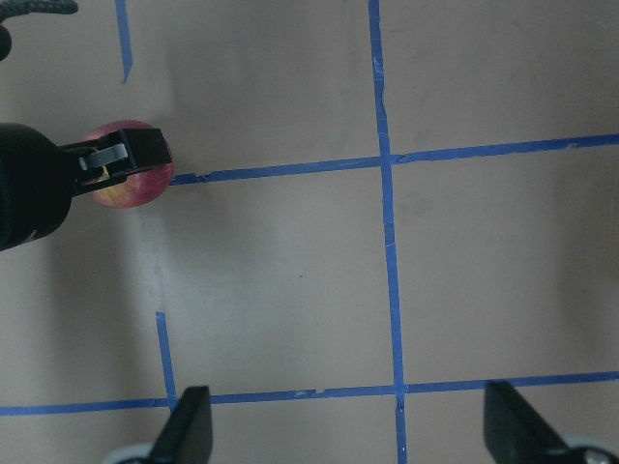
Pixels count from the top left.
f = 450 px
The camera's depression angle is 81°.
